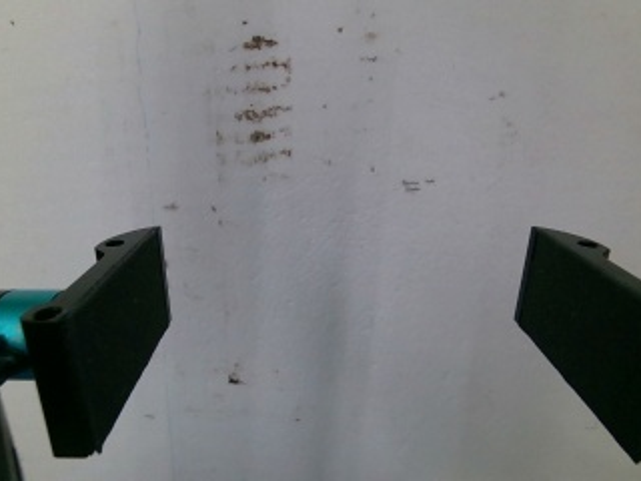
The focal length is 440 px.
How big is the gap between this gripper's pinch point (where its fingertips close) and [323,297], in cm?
12.2

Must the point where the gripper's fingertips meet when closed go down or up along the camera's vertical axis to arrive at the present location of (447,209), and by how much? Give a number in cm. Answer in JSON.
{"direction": "up", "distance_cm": 2.3}

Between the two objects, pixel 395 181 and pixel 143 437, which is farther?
pixel 143 437

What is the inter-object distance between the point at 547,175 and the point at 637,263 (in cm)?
6.5

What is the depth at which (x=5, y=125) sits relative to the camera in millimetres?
226

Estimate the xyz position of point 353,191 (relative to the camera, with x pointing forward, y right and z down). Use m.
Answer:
(0.223, 0.017, -0.025)

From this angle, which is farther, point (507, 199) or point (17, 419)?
point (17, 419)

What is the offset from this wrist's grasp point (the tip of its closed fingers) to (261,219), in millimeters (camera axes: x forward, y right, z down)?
(114, -37, -19)

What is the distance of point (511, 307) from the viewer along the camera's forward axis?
0.230m

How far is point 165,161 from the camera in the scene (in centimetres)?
22.4

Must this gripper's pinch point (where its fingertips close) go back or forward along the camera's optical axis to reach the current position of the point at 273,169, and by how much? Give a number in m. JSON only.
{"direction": "forward", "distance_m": 0.109}

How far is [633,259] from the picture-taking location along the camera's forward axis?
0.733 feet

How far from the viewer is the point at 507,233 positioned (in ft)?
0.734

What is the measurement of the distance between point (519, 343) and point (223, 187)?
177 millimetres

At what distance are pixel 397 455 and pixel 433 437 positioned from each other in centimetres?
2.3

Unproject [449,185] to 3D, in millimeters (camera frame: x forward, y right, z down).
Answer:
(220, 64, -28)

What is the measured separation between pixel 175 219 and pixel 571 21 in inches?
8.51

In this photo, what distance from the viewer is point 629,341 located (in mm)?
74

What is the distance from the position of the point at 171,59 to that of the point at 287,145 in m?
0.073

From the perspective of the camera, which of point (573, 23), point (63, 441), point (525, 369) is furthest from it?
point (525, 369)

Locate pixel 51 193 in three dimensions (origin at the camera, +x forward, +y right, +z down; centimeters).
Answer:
(23.1, -14.7, -2.6)

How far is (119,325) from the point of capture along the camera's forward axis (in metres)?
0.080

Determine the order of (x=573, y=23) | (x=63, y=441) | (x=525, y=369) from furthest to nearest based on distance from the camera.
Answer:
1. (x=525, y=369)
2. (x=573, y=23)
3. (x=63, y=441)

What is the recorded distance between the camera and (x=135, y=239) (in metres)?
0.093

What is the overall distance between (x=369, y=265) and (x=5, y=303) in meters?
0.175

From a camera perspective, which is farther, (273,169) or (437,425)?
(437,425)

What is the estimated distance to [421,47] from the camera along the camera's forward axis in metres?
0.210
